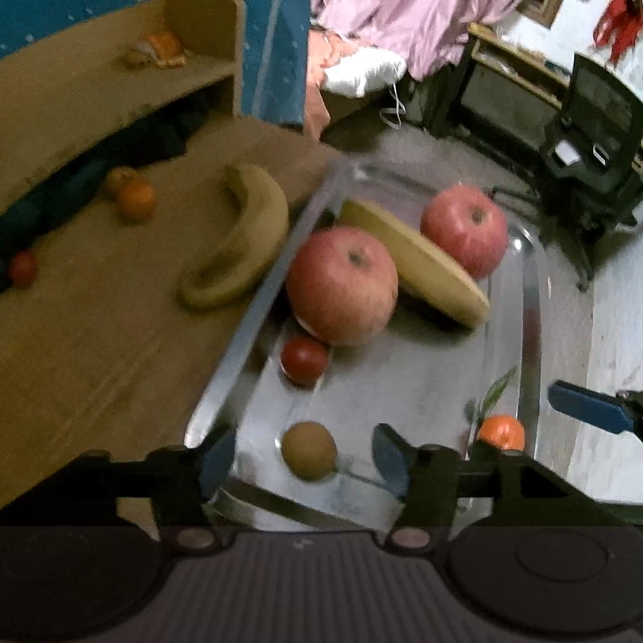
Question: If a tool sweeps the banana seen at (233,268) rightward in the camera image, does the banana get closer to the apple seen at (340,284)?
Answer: yes

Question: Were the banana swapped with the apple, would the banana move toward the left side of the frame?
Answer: no

